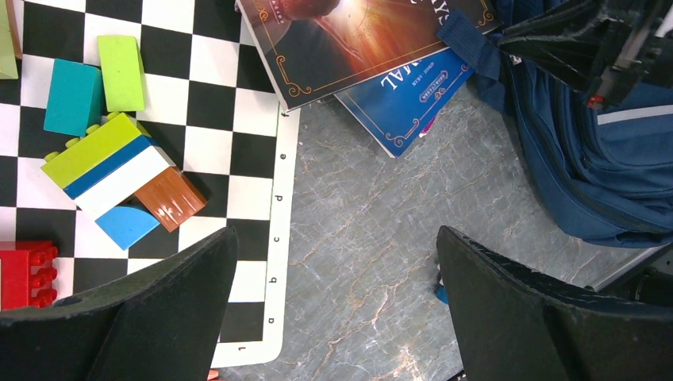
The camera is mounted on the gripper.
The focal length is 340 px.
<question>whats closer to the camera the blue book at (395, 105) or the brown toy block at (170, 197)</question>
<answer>brown toy block</answer>
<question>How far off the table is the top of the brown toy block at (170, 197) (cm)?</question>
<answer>3.3</answer>
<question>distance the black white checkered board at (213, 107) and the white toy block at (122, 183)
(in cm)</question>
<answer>9.2</answer>
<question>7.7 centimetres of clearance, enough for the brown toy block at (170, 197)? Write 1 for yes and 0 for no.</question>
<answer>1</answer>
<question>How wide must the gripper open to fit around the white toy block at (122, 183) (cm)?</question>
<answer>2.0</answer>
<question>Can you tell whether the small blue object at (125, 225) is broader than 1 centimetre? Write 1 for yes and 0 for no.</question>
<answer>1</answer>
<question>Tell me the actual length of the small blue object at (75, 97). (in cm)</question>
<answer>4.9</answer>
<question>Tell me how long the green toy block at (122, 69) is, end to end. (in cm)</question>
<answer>5.4</answer>
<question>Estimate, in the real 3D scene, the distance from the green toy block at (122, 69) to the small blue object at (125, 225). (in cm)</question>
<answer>11.5</answer>
